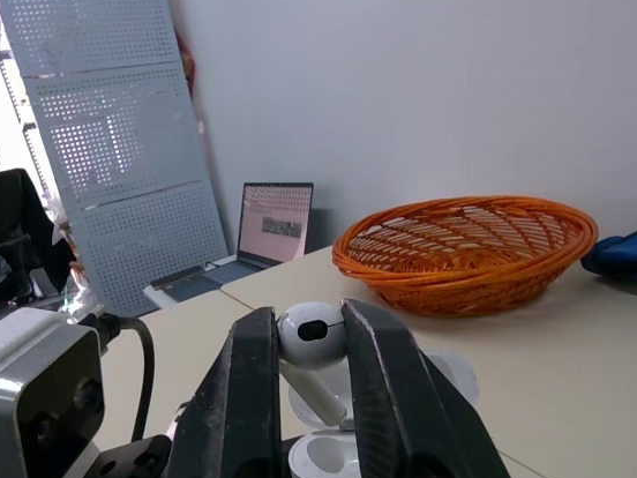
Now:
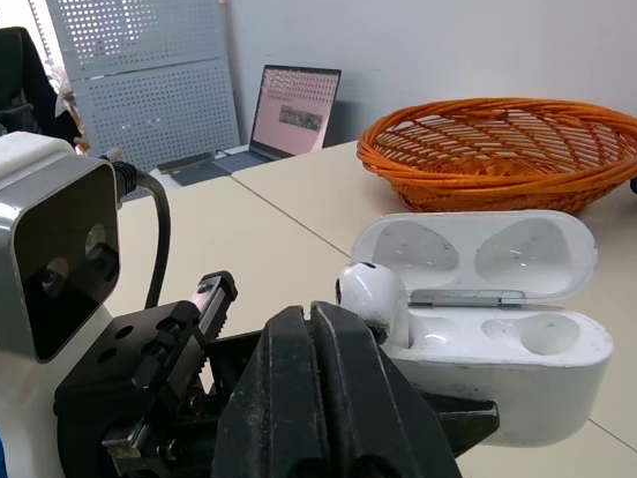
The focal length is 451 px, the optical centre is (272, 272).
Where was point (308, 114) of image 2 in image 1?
[288, 223]
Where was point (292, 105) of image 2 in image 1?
[273, 216]
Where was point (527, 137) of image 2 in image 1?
[485, 229]
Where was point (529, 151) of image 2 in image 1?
[488, 241]
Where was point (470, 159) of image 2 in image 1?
[437, 254]
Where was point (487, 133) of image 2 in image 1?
[449, 228]
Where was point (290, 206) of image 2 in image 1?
hidden
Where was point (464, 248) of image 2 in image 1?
hidden
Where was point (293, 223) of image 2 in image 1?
hidden
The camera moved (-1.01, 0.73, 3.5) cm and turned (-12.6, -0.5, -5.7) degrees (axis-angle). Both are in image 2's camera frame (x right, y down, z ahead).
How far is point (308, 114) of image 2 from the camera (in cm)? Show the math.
Match in image 1: (288, 223)
Lens distortion: small
Corrected for the turn = (288, 223) rotated by (12.6, 0.5, 5.7) degrees = (303, 121)
Shift in y = 121 - 114 = 7 px, too small to triangulate
Estimated depth: about 102.5 cm
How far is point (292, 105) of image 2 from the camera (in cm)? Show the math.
Match in image 1: (273, 216)
Lens distortion: small
Corrected for the turn = (273, 216) rotated by (12.6, 0.5, 5.7) degrees = (288, 111)
Shift in y = 111 - 105 = 6 px, too small to triangulate
Estimated depth: about 107.9 cm
